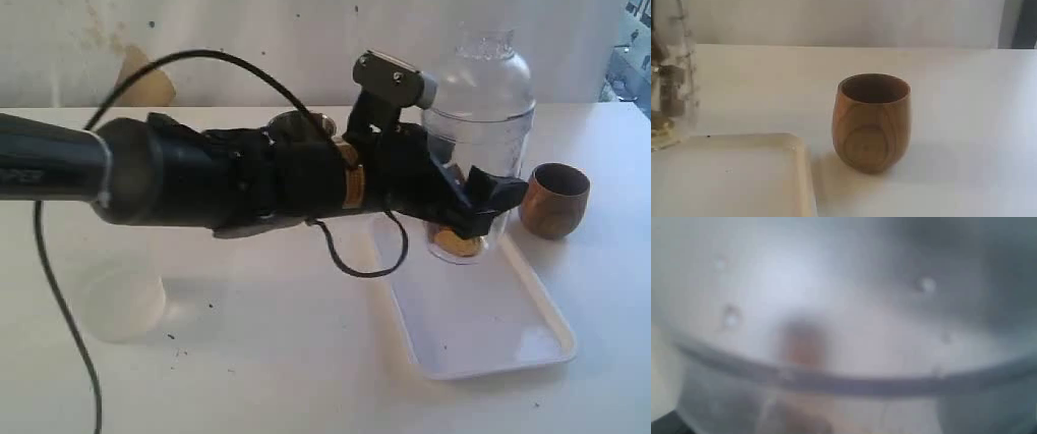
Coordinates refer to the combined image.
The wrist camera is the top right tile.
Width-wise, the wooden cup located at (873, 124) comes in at 3.0 inches.
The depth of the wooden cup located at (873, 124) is 16.3 inches.
